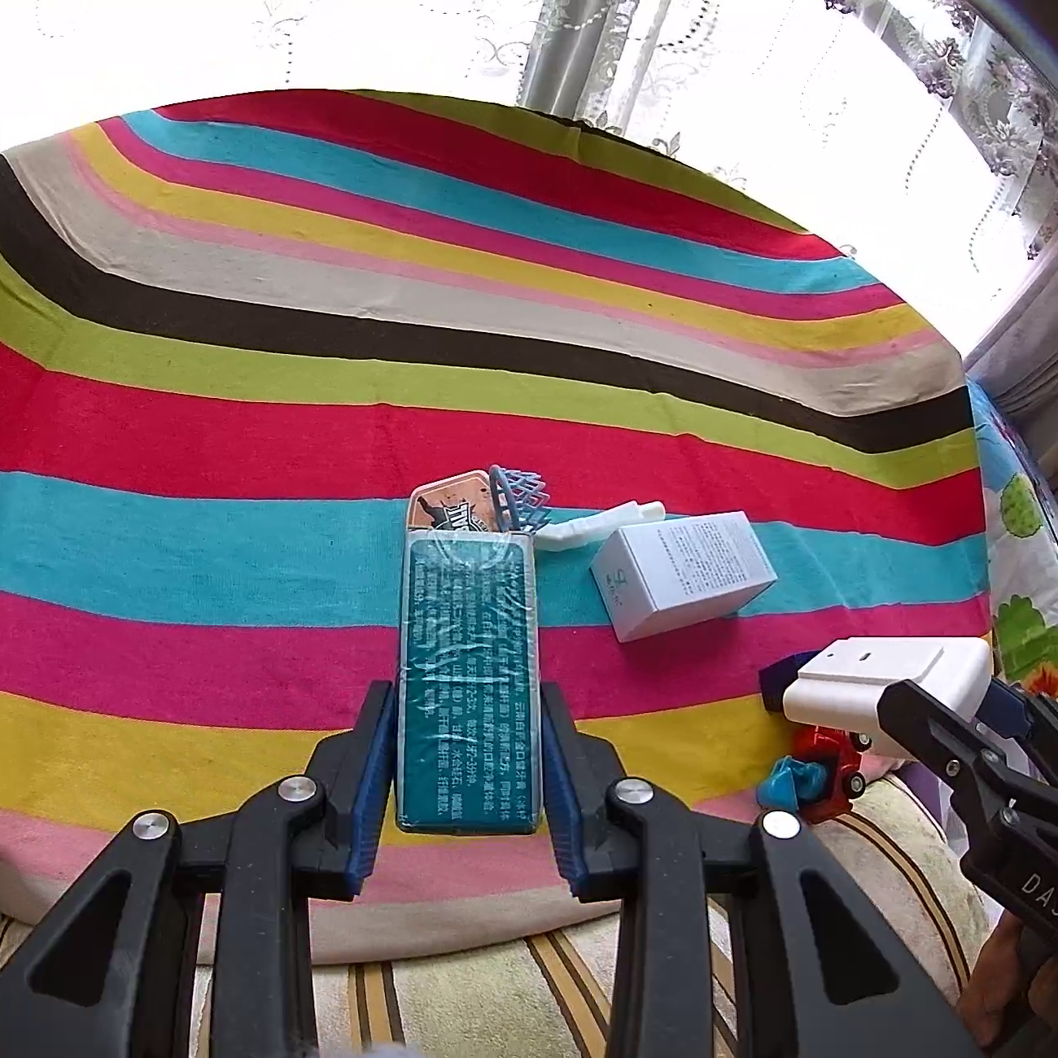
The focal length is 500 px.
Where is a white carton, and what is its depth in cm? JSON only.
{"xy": [680, 570], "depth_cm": 20.1}
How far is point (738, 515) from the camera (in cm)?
22.6
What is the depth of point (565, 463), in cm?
27.2
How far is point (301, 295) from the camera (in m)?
0.295
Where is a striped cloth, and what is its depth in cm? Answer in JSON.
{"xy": [196, 343], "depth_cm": 24.9}
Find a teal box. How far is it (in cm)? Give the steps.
Location: (468, 626)
Endpoints: (399, 680), (538, 684)
Size in pixels = √((538 − 399)² + (684 − 680)²) = 139 px
True size ≈ 2.9 cm
Depth = focal length × true size ÷ size in pixels = 500 × 2.9 ÷ 139 = 10.4 cm
